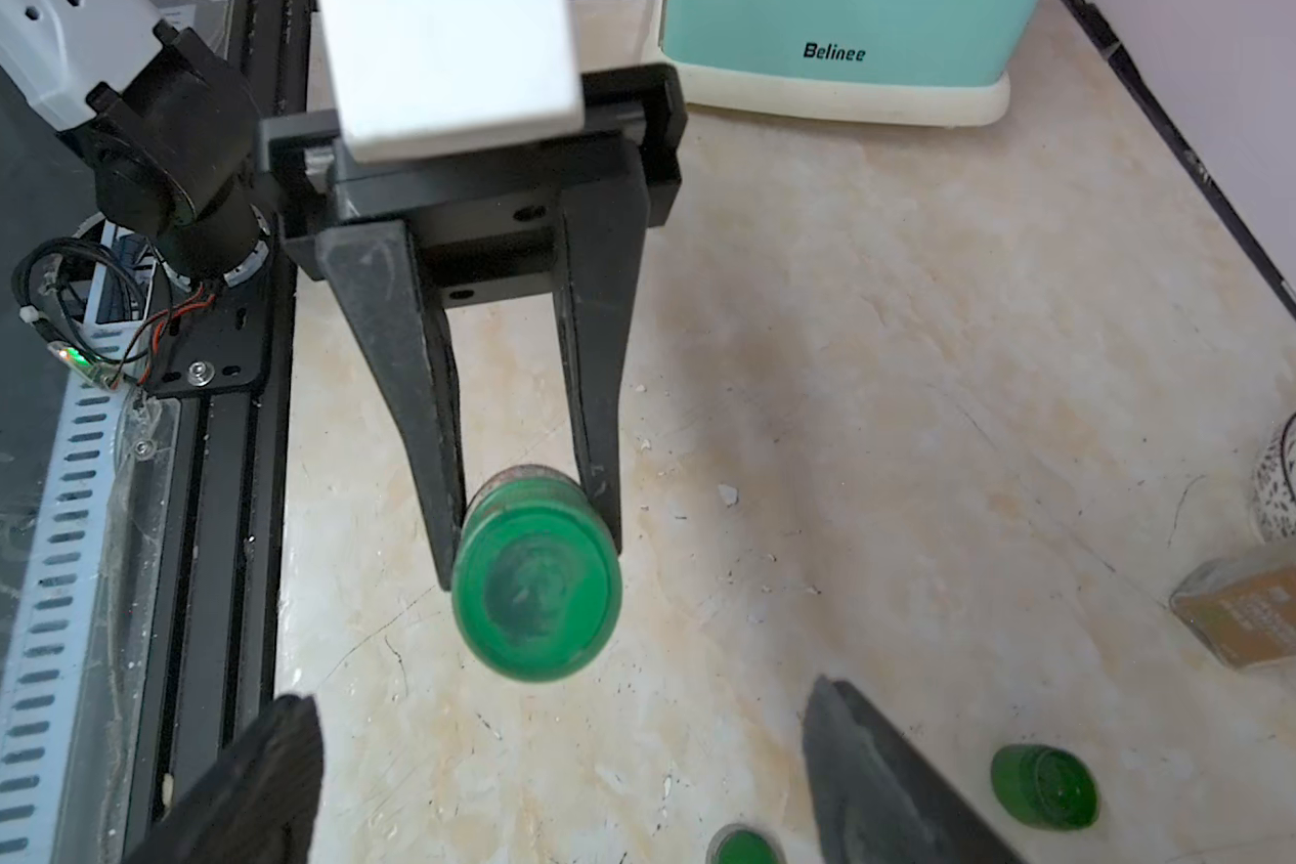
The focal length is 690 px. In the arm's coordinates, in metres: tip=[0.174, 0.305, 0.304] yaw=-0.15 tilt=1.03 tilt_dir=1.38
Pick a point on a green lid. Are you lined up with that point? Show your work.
Green lid: at (538, 590)
Spot straight below the gripper: (513, 782)
Gap right in the picture ≈ -0.003 m
Gap up in the picture ≈ 0.024 m
Picture right, in the arm's axes = (cos(yaw), sin(yaw)) = (cos(-0.15), sin(-0.15)) = (0.989, -0.149)
Picture up, in the arm's axes = (-sin(yaw), cos(yaw)) = (0.149, 0.989)
Move = gap right × picture right + gap up × picture up = -0.003 × (0.989, -0.149) + 0.024 × (0.149, 0.989) = (0.001, 0.024) m
Target = tip + move = (0.174, 0.305) + (0.001, 0.024) = (0.175, 0.329) m
Distance to move = √(0.001² + 0.024²) = 0.024 m
Lined up (within 0.02 m)? 0.024 ≥ 0.02, so no
